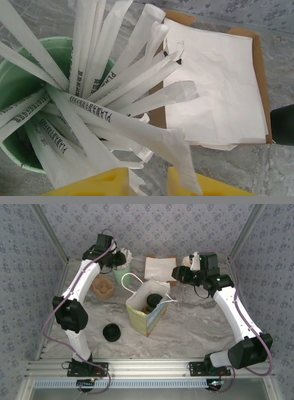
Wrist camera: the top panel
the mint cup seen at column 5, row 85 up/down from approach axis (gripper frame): Up 0.6 cm.
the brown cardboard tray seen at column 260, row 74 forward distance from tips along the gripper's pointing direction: 32.6 cm.
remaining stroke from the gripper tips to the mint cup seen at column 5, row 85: 8.7 cm.
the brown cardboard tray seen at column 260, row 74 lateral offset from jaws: Right 21.5 cm.
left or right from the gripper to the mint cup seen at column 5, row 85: Left.
